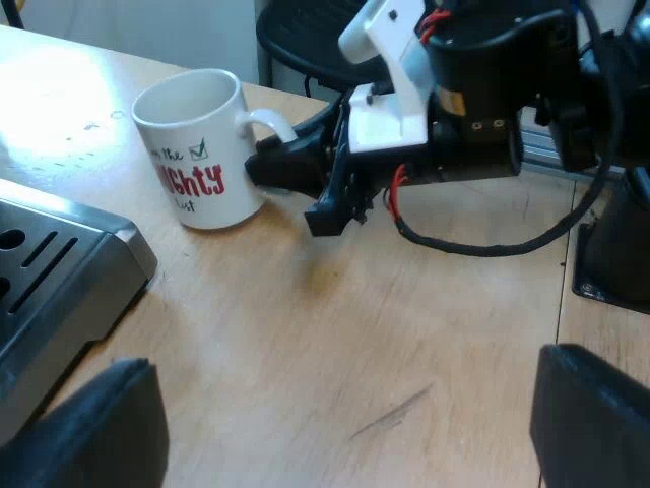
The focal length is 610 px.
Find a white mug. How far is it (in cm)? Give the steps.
Location: (193, 153)
Edge pixels: (189, 71), (253, 214)
Size in pixels = √((253 - 189)² + (214 - 71)²) = 157 px
True size ≈ 11.8 cm
Depth = focal length · true size / size in pixels = 610 · 11.8 / 157 = 45.8 cm
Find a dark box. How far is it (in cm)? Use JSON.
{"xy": [620, 254], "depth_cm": 43.7}
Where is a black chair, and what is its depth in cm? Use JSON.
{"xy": [305, 41], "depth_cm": 113.1}
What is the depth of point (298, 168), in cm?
42.3
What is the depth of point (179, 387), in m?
0.40
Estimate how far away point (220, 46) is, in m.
1.37
